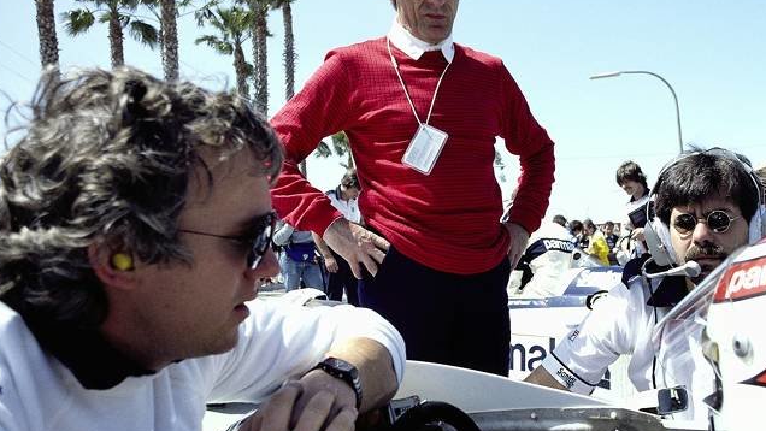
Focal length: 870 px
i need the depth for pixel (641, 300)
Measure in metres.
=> Approximately 1.634 metres
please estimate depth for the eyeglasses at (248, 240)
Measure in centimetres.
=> Approximately 90.3 centimetres
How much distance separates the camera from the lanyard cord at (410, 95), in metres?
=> Approximately 1.617 metres
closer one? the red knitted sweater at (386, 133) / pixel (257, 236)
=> Pixel (257, 236)
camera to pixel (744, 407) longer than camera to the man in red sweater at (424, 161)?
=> No
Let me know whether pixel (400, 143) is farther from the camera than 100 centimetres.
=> Yes
